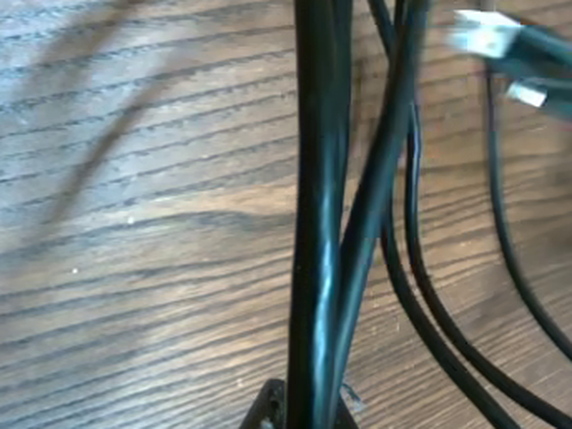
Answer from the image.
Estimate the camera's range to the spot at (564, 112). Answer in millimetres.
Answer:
263 millimetres.
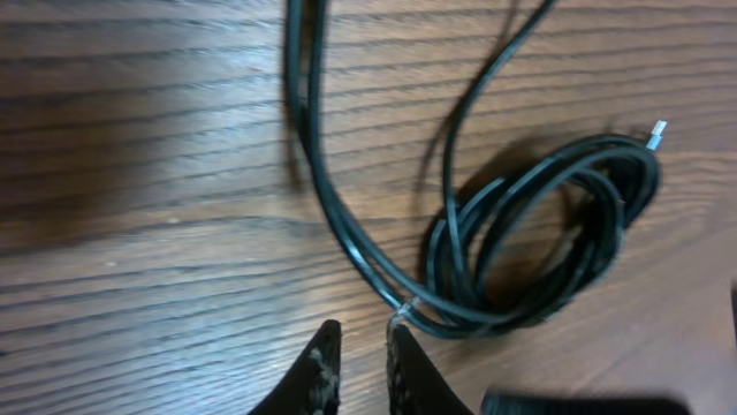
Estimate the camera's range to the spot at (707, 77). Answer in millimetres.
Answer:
247 millimetres.
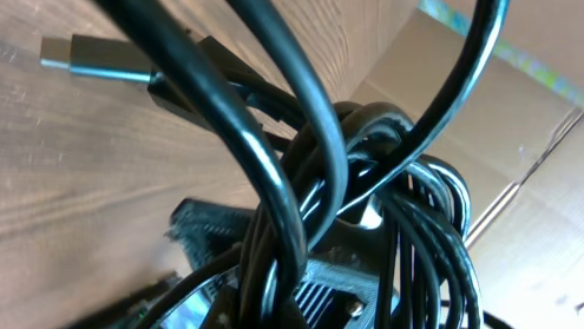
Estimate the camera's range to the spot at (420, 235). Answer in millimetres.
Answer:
136 millimetres.
